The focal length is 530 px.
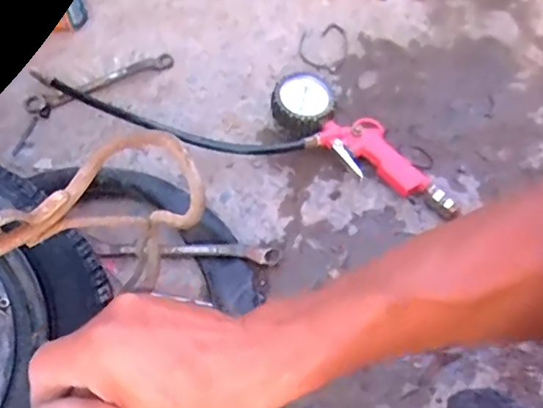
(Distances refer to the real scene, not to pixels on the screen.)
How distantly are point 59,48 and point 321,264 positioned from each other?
0.425 meters

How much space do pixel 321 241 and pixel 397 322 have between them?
0.296 meters

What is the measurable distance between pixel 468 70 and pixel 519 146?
4.55 inches

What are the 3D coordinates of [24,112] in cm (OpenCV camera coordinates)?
(-29.7, -11.0, 63.9)

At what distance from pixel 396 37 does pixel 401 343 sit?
50.5 cm

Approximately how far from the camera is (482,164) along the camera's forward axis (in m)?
0.604

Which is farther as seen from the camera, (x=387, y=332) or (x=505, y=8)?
(x=505, y=8)

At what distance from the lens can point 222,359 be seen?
0.265 meters

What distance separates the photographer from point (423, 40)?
68.5 cm

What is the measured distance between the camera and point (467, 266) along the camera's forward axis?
274 mm

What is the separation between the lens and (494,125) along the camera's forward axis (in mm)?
617

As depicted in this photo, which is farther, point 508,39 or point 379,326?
point 508,39

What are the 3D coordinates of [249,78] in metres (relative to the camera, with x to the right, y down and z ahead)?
(-0.027, -0.157, 0.664)

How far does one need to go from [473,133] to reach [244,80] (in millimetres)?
281

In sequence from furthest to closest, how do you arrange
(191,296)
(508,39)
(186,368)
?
(508,39)
(191,296)
(186,368)

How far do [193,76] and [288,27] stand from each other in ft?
0.480

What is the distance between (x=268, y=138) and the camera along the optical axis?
0.616 metres

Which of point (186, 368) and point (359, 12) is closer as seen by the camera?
point (186, 368)

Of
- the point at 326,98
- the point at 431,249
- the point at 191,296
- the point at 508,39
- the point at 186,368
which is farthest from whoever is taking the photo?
the point at 508,39

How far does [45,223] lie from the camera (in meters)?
0.304

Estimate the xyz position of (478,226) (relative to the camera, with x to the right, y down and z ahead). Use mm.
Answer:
(112, 12, 288)

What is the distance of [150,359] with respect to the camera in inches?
10.10

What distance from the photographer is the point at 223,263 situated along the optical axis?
1.751 feet
